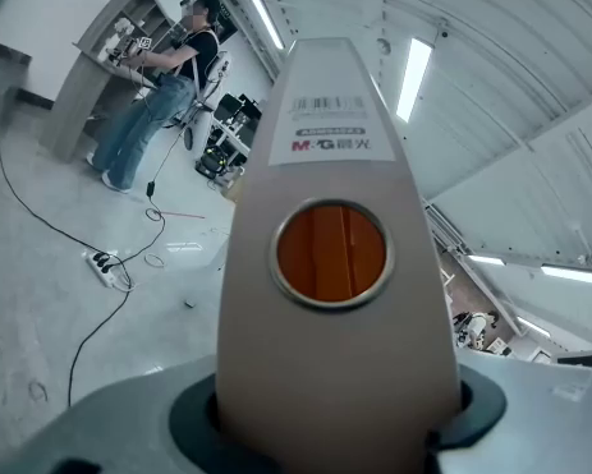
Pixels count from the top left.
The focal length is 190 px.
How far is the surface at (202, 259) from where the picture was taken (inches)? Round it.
Estimated at 60 in.
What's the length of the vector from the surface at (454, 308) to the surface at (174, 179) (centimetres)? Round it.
About 675 cm.
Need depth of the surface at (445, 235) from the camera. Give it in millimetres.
4120 mm.
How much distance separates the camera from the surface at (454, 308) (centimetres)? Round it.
The surface at (454, 308) sits about 408 cm away.
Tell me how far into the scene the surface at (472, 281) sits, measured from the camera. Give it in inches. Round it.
Maybe 159 in.
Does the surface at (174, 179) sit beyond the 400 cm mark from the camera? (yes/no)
no
